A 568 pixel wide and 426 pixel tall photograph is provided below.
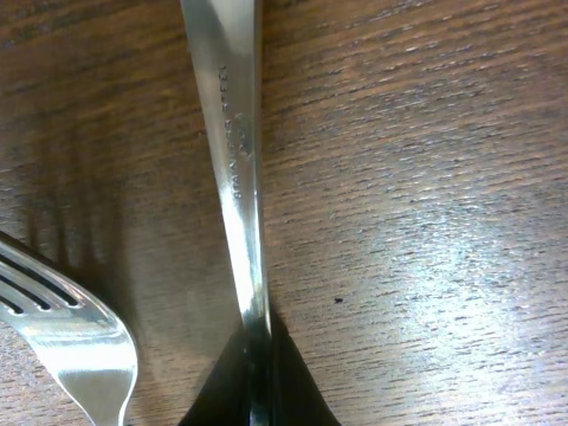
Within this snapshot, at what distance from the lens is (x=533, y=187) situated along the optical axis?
0.256ft

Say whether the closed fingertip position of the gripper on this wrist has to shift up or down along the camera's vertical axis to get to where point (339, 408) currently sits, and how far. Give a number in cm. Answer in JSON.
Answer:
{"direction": "down", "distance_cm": 2.0}

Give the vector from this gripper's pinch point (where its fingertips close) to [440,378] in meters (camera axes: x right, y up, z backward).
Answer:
(0.047, -0.008, -0.007)

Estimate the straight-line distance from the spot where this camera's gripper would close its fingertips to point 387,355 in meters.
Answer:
0.032

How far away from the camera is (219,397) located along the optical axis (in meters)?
0.062

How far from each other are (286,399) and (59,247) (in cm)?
5.8

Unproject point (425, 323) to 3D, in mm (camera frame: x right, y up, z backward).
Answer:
(34, -26, -94)

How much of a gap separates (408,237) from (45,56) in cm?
7.8

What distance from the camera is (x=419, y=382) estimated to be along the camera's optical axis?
103 millimetres

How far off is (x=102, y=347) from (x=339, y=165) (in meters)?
0.072

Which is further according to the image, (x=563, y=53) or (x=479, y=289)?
(x=479, y=289)

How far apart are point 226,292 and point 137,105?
0.045 meters

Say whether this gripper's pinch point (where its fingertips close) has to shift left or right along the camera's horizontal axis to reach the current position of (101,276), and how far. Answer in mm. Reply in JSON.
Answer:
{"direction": "left", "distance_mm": 35}

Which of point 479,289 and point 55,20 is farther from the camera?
point 479,289

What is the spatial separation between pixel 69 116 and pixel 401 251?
7.2cm

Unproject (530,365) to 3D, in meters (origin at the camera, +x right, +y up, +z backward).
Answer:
(0.062, -0.038, -0.100)

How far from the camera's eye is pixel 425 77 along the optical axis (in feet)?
0.223

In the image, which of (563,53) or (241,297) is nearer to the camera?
(563,53)

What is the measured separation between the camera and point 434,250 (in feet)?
0.276

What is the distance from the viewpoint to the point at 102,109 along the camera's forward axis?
0.069 meters

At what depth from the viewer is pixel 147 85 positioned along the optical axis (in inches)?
2.64

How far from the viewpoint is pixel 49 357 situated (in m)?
0.093

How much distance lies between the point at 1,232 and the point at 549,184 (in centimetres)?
11.4

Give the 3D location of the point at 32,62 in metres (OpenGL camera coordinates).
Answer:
(-0.044, 0.027, -0.065)

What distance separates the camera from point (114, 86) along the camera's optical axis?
6.7 centimetres
